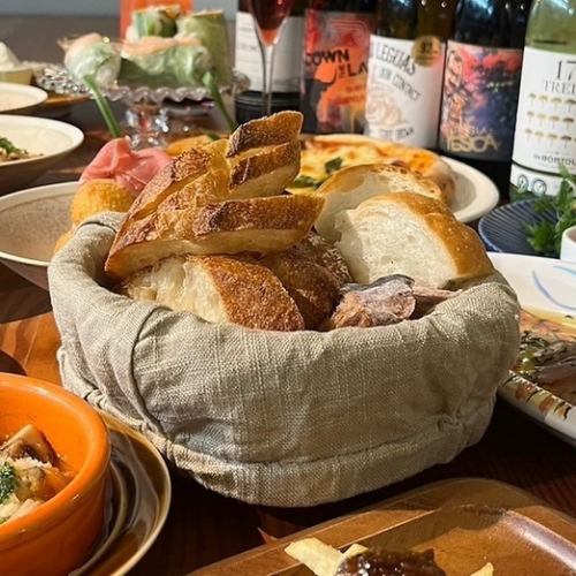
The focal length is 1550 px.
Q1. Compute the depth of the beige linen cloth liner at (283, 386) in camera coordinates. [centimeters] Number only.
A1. 68

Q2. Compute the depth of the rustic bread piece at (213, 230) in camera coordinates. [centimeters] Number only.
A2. 73

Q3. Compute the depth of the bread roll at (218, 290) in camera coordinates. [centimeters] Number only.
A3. 73

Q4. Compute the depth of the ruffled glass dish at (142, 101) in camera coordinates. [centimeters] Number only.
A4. 147

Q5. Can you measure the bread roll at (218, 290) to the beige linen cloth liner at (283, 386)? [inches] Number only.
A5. 3

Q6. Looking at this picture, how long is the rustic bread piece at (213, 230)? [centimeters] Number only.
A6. 10

